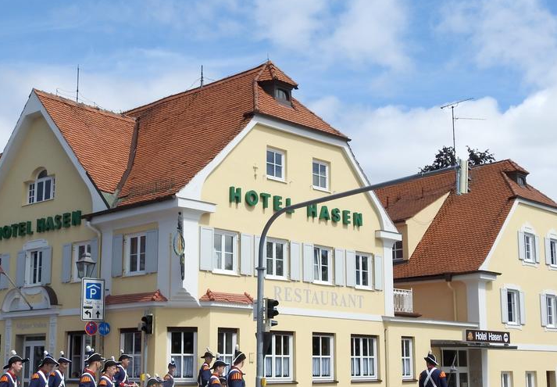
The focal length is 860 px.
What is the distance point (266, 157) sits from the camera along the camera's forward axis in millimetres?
29059

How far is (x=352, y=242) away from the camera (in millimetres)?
31382

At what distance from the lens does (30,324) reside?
29.9 meters

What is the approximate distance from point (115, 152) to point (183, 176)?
5.31 m

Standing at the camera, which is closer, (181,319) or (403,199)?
(181,319)

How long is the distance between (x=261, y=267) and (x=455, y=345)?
13581 millimetres

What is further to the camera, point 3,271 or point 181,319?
point 3,271

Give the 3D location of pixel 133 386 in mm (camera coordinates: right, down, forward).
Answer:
(-3138, 4190, 18623)

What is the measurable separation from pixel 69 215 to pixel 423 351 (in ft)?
45.6

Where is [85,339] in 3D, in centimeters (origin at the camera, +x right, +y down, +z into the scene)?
(-627, 475, 2786)

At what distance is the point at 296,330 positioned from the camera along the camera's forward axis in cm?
2816

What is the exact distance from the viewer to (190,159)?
2780 centimetres

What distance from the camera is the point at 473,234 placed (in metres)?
37.2

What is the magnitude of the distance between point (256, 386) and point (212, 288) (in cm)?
502

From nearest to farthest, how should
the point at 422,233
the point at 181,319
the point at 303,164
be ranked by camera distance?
the point at 181,319, the point at 303,164, the point at 422,233

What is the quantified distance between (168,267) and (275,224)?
14.4 feet

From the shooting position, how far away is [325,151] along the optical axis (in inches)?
1224

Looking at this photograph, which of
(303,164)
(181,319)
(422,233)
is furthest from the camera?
(422,233)

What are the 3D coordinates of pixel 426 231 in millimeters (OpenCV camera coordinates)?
(6710, 1707, 39414)

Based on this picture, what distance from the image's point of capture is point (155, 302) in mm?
25197

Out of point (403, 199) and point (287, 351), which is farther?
point (403, 199)

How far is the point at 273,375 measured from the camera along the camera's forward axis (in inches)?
1073

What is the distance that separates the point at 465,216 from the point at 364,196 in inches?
317
